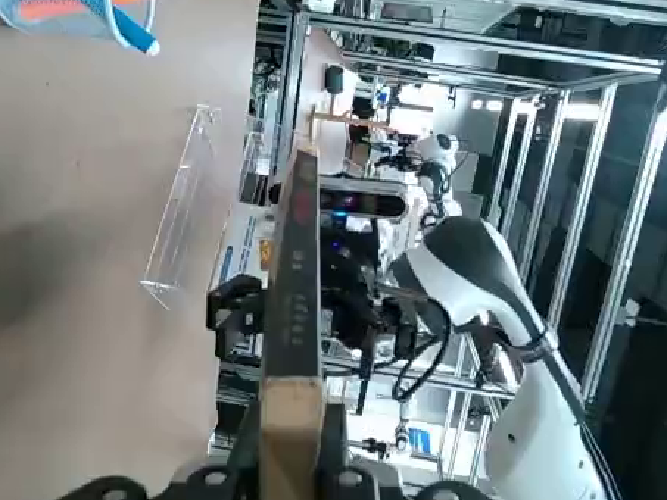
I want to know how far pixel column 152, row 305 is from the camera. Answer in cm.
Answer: 89.0 cm
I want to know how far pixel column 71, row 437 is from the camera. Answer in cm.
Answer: 68.7 cm
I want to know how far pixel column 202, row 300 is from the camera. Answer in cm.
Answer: 116.2 cm
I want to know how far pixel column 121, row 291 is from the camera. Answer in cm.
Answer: 76.3 cm
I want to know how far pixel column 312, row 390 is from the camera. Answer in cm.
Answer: 11.2 cm
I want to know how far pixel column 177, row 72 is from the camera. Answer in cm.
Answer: 83.3 cm
